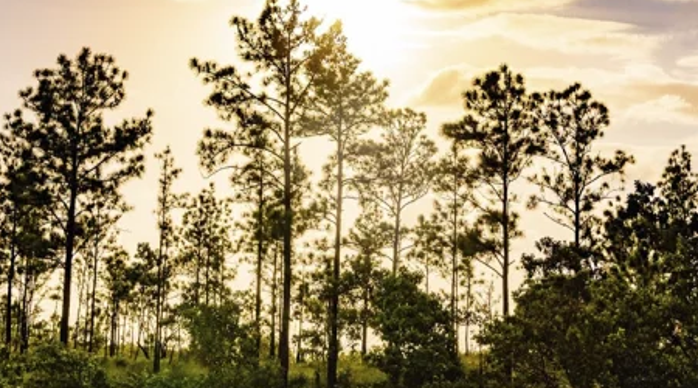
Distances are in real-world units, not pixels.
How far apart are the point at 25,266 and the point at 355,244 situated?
17.9 metres

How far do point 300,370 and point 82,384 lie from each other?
16604 mm

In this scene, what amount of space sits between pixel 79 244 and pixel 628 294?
21.5 m

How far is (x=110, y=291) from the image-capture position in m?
56.6

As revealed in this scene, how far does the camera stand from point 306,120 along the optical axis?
24.7 m

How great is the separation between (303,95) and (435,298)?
799 cm

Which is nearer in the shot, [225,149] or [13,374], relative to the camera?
[13,374]

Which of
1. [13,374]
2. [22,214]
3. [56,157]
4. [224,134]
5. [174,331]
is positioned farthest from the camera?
[174,331]

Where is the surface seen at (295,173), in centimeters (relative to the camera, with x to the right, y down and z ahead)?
(-171, -66, 2572)

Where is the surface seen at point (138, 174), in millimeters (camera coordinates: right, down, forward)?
(-7986, -748, 30312)

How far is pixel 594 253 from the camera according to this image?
32765 mm

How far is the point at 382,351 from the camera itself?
1902 centimetres

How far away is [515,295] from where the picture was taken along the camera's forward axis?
19.8m

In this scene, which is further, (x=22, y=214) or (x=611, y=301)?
(x=22, y=214)

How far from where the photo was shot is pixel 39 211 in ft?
97.4

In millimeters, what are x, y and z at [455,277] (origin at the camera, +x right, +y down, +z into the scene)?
(6023, 4795, 47970)

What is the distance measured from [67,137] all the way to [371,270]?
12.2 metres

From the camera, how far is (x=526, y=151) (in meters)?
32.9

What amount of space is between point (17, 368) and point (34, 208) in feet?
47.5

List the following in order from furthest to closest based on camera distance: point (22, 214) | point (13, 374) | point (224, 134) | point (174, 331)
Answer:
point (174, 331) > point (22, 214) > point (224, 134) > point (13, 374)

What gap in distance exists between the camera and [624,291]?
65.5ft

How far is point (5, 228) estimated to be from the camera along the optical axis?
41708 millimetres

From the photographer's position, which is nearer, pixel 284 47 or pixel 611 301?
pixel 611 301
